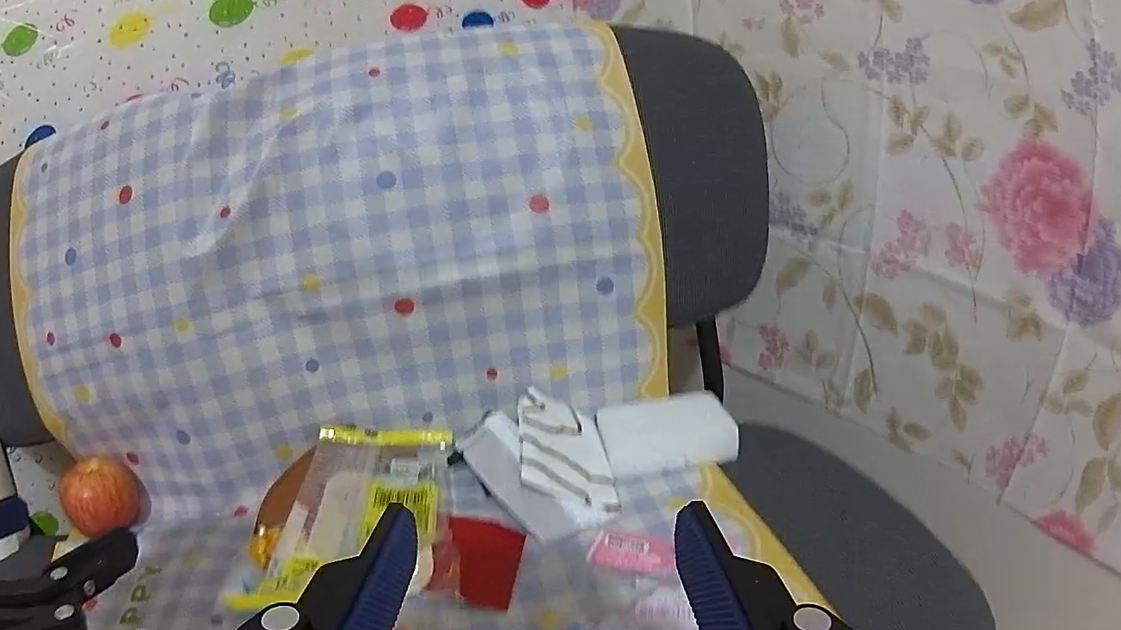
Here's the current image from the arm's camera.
The object referred to as the white foam block seen at (x=677, y=432) is roughly 0.104 metres long.
The red apple sits 0.326 metres from the camera.
Measured from the camera, the white foam block seen at (x=677, y=432) is 0.398 metres away.
